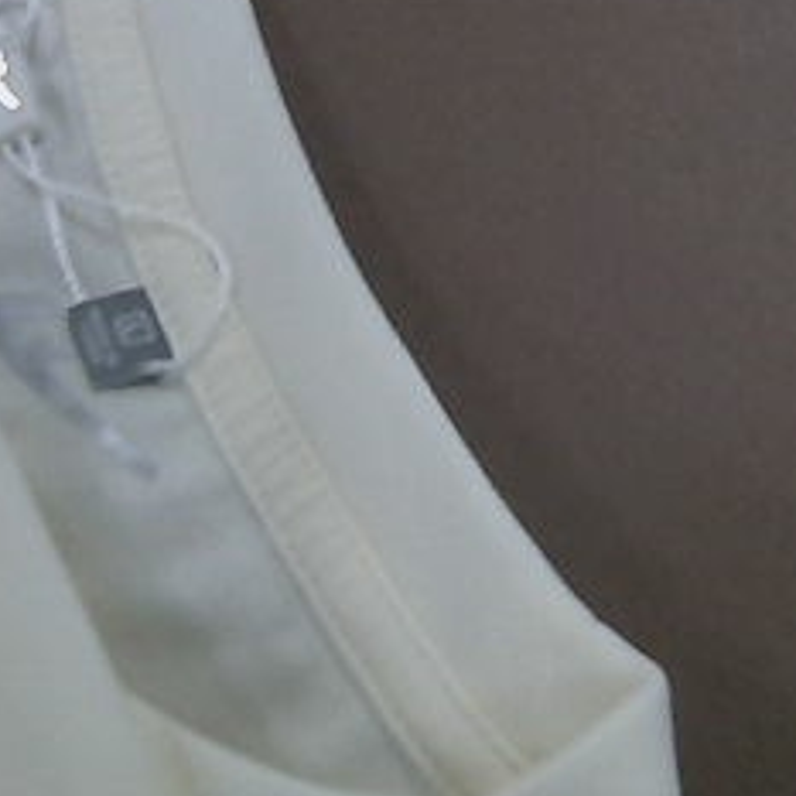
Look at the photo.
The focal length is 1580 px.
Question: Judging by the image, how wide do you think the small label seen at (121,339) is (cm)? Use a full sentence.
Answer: Side to side, the width of the small label seen at (121,339) is about 1.1 cm.

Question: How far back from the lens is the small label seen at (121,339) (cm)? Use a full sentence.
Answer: The distance from the camera to the small label seen at (121,339) is 21.6 cm.

